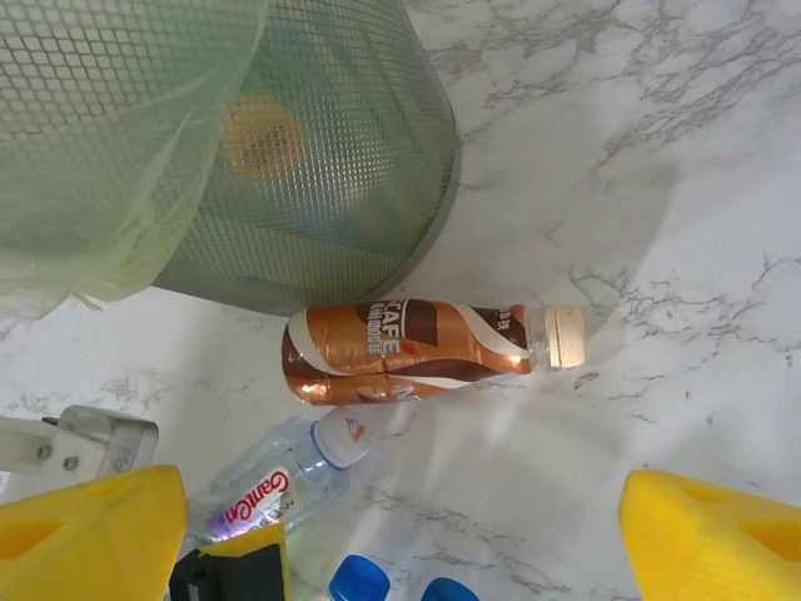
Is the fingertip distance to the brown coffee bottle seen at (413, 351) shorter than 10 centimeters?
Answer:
no
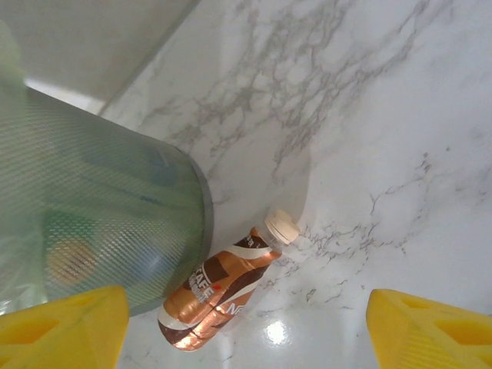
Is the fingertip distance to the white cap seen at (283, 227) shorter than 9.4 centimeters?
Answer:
no
